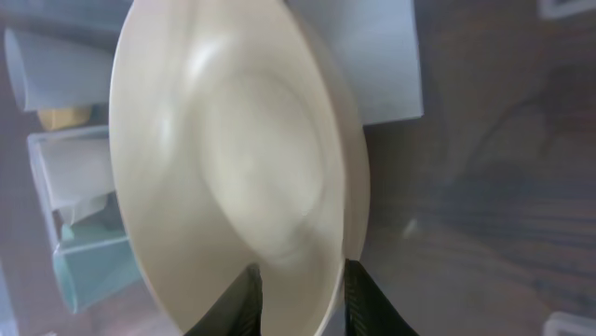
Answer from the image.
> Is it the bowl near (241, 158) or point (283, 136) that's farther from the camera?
The more distant is the bowl near (241, 158).
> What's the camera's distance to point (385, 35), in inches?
Maybe 5.3 in.
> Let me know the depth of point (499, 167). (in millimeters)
The depth is 115 mm.
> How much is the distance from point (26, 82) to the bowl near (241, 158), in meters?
Estimated: 0.225 m.
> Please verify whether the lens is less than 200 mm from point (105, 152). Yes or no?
no
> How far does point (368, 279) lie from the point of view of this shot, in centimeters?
7.9 cm.
